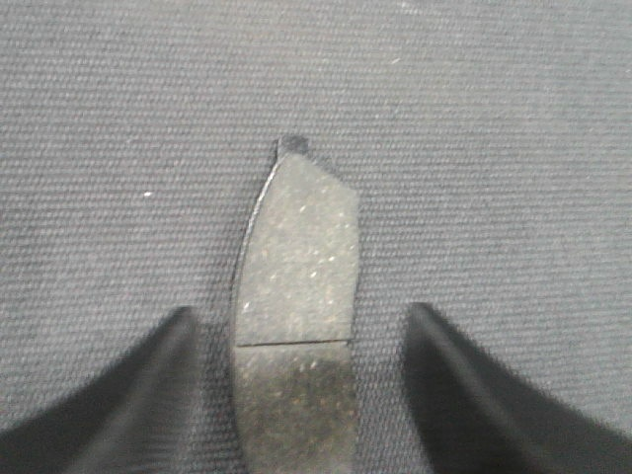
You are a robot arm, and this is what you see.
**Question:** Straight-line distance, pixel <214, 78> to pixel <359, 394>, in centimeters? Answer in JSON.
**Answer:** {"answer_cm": 10.9}

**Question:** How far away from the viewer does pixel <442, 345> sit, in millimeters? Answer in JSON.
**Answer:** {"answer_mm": 99}

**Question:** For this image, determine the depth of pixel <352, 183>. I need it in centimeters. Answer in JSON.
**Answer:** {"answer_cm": 15.9}

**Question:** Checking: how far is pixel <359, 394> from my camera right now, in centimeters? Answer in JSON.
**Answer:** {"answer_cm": 15.3}

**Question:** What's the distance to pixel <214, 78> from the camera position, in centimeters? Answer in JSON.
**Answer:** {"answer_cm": 15.4}

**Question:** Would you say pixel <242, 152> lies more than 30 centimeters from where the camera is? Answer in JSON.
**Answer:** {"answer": false}

